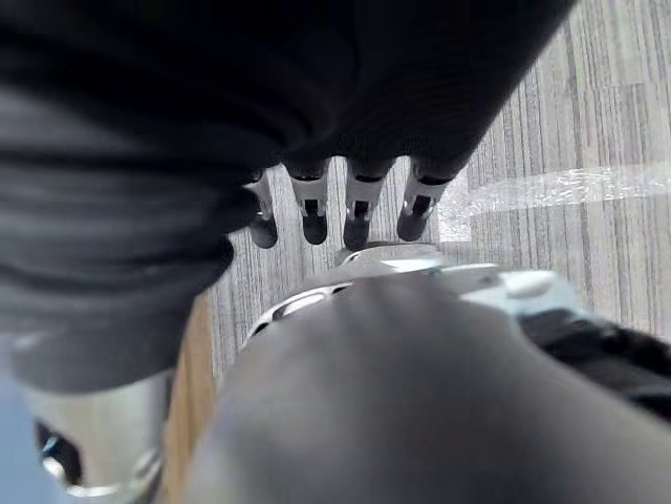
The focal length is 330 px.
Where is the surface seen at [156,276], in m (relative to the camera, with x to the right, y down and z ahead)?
(-0.031, 0.002, 0.064)

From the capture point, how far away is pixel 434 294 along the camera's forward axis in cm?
16.7

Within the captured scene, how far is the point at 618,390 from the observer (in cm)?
9.0

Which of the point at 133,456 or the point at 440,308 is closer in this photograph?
the point at 133,456

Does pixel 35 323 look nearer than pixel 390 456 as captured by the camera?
Yes

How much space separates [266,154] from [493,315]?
121 mm

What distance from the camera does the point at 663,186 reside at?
1.656 ft

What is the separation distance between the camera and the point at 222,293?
67.6 centimetres

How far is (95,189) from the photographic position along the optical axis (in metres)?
0.05

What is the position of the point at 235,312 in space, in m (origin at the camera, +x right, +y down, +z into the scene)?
(-0.170, 0.089, 0.673)

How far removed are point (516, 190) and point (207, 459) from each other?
1.982 feet

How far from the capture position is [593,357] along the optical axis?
4.25 inches

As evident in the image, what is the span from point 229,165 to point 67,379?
2.16 inches

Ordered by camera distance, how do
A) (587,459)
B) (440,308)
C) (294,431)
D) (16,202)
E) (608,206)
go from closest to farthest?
1. (16,202)
2. (587,459)
3. (294,431)
4. (440,308)
5. (608,206)

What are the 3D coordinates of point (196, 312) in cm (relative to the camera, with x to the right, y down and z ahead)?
(-24.2, 8.6, 65.6)

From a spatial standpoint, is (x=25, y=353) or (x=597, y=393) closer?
(x=25, y=353)

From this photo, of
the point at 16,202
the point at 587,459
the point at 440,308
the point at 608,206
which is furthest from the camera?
the point at 608,206

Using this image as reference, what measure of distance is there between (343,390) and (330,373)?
1.0 cm

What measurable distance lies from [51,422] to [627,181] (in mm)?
720

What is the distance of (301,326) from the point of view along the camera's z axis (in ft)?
0.52

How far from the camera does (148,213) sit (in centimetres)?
5.6

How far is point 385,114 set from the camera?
0.08 meters

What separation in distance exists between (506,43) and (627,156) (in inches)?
25.28
